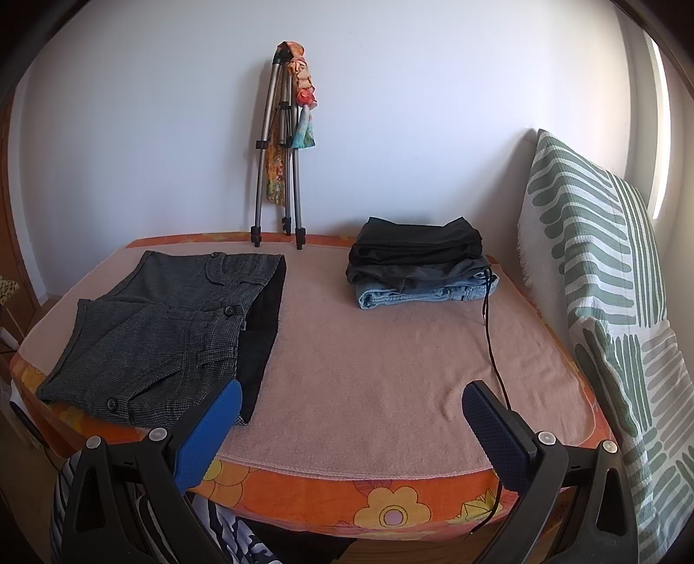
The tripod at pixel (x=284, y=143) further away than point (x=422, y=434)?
yep

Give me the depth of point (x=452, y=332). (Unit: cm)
roughly 40.5 centimeters

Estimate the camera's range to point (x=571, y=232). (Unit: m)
roughly 0.416 meters

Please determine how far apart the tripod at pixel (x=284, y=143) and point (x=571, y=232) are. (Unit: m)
roughly 0.657 meters

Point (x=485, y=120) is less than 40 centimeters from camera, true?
nope

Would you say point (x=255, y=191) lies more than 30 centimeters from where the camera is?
yep

